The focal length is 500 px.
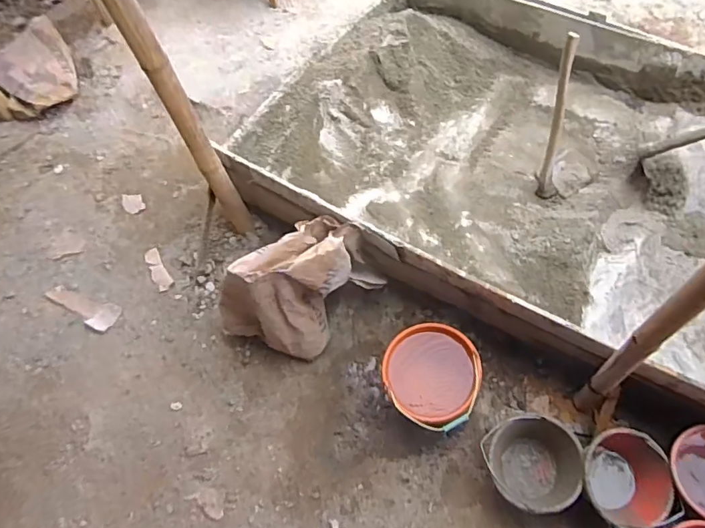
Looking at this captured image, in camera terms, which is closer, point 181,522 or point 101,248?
point 181,522

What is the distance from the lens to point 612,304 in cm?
147.7

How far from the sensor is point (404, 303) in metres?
1.682

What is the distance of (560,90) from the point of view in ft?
4.486

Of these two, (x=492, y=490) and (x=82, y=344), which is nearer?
(x=492, y=490)

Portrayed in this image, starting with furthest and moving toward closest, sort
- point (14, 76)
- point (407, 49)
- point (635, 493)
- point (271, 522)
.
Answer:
point (14, 76) > point (407, 49) > point (271, 522) > point (635, 493)

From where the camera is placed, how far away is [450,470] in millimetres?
1450

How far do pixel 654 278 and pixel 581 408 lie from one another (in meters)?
0.491

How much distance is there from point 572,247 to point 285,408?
104.6cm

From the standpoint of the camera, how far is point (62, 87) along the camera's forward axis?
7.346 feet

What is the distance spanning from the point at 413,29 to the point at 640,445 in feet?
5.466

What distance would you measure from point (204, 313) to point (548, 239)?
1194 millimetres

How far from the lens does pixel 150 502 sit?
61.47 inches

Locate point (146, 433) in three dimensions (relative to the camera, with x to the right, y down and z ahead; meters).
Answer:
(-0.610, 0.511, 1.638)

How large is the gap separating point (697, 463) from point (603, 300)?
1.635 ft

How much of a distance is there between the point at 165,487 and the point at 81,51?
1.880 meters

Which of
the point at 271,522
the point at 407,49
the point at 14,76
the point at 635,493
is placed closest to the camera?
the point at 635,493

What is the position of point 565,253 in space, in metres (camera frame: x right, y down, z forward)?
(0.701, -0.035, 1.564)

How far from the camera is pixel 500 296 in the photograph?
1.336 metres

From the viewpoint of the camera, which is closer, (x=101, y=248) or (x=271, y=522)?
(x=271, y=522)

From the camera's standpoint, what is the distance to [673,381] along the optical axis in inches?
46.76

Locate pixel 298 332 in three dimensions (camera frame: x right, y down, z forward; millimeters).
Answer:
(-154, 206, 1575)

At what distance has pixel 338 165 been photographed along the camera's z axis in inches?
73.78
